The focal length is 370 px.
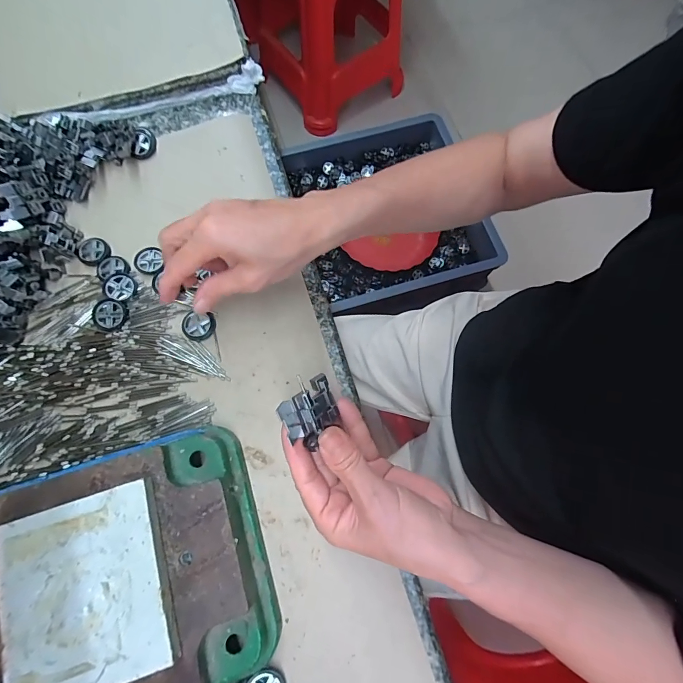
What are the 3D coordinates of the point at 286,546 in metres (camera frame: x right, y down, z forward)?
(-0.041, 0.154, 0.275)

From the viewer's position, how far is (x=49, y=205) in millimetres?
343

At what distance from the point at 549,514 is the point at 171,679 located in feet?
1.021

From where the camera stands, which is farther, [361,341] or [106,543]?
[361,341]

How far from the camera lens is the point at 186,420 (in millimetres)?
298

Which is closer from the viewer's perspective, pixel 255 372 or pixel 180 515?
pixel 180 515

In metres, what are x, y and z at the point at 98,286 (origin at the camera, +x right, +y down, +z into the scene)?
(-0.220, -0.050, 0.334)

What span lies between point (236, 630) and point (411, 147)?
0.967m

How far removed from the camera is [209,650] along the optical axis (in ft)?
0.757

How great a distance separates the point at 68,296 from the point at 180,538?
0.787 ft

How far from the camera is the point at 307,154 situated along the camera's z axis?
852 mm

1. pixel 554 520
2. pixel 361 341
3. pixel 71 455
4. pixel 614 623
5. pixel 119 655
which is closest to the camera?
pixel 119 655

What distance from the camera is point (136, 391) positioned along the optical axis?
0.307 m

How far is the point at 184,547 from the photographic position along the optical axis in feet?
0.779

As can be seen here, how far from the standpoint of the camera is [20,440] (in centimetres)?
29.4

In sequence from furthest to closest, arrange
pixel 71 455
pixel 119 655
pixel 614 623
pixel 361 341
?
pixel 361 341
pixel 71 455
pixel 614 623
pixel 119 655

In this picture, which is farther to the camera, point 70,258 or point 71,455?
point 70,258

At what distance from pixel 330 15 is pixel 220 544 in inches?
50.55

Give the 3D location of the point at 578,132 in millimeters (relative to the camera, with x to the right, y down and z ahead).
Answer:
(177, -156, 271)

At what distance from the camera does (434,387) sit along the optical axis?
1.593 feet

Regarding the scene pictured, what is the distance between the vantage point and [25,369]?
308mm

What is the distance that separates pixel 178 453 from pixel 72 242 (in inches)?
8.90

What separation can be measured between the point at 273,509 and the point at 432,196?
286 mm
